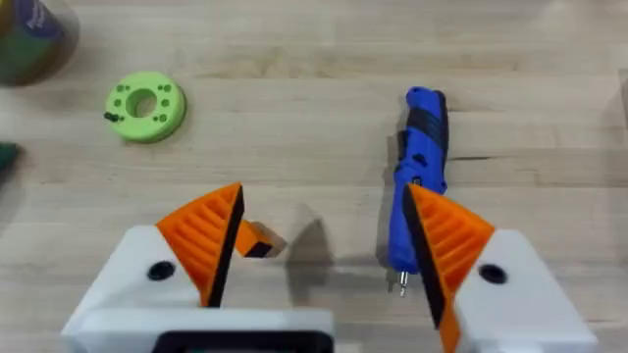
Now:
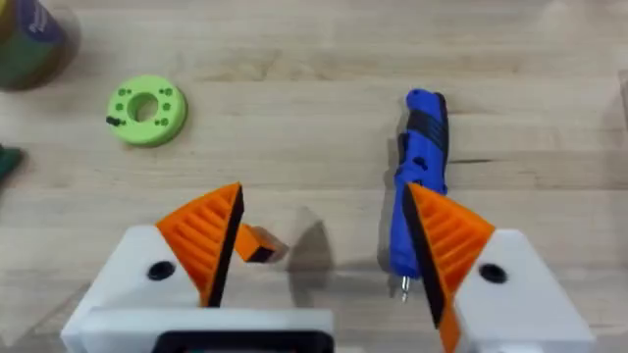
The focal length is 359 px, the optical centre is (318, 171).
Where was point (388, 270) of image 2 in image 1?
[386, 265]
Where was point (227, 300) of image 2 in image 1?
[226, 299]
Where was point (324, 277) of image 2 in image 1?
[322, 273]
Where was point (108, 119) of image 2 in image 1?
[106, 115]
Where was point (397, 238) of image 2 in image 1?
[396, 234]
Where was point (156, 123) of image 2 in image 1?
[154, 119]
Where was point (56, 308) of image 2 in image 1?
[53, 304]
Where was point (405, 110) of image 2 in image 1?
[405, 107]
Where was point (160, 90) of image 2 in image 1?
[159, 86]
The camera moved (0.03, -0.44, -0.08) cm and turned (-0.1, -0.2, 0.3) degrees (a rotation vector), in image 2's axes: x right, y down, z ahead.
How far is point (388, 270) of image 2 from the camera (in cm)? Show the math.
Same point in image 1: (386, 265)
Lens distortion: small
Corrected for the turn = (386, 265) rotated by (0.1, 0.2, -0.3) degrees = (388, 264)
Parallax in y = 264 - 270 = -6 px, too small to triangulate
Estimated depth ≈ 38.3 cm
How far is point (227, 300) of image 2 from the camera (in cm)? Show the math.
Same point in image 1: (226, 299)
Lens distortion: small
Corrected for the turn = (226, 299) rotated by (0.1, 0.2, -0.3) degrees = (228, 299)
Parallax in x = 228 - 227 = 1 px, too small to triangulate
Estimated depth ≈ 38.3 cm
